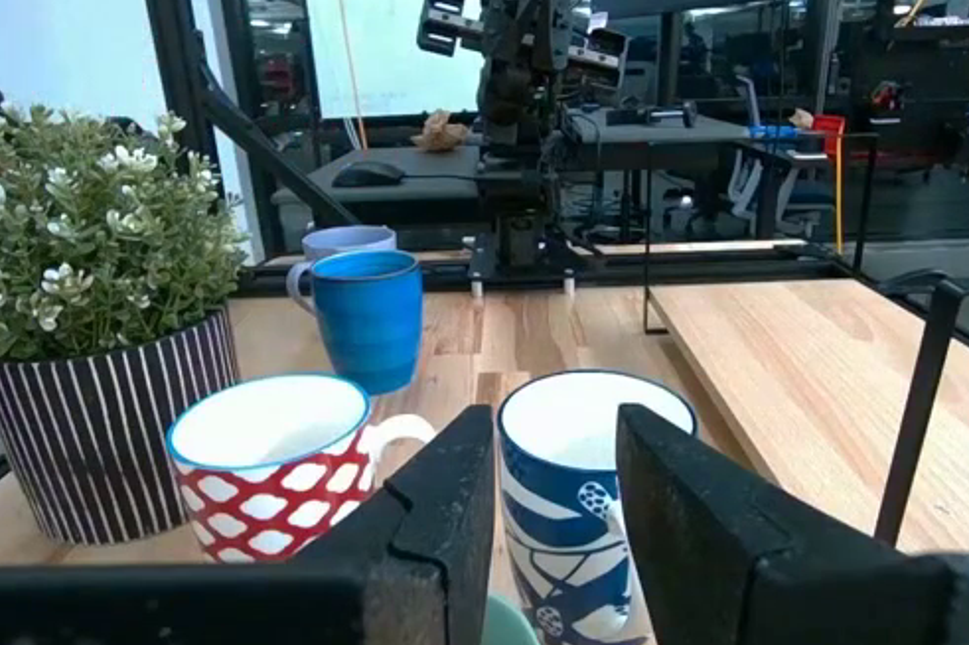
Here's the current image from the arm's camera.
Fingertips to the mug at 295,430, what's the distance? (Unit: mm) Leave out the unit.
232
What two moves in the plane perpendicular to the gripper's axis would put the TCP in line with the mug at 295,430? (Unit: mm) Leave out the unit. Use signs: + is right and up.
(-112, -103)
